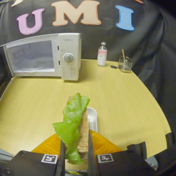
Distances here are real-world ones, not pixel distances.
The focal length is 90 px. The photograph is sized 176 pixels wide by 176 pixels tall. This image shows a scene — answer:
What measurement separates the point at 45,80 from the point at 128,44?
688mm

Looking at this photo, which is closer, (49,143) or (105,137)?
(49,143)

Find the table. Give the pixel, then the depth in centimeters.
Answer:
(120, 102), 35.4 centimeters

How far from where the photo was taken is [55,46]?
0.329 metres

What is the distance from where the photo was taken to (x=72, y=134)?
9.4cm

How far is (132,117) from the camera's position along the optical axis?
0.965ft

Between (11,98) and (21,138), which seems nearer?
(21,138)

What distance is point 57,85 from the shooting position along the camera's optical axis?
401 mm

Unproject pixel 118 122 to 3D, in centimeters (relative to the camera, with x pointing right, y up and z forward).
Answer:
(10.6, -12.9, 27.4)

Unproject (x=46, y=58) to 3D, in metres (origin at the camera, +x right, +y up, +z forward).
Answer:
(-0.193, 0.166, 0.385)

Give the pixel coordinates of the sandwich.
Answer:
[77,125]

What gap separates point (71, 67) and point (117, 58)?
1.616ft

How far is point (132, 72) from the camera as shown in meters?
0.608

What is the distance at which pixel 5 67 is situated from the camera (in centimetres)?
32.4

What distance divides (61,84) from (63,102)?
0.401 feet

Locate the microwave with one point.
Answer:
(52,56)

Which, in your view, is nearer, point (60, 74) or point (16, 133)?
point (16, 133)

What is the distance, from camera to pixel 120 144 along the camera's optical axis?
0.208m

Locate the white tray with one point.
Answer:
(92, 117)

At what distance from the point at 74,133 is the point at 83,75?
42.2 centimetres

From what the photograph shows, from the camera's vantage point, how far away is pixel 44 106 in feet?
0.963
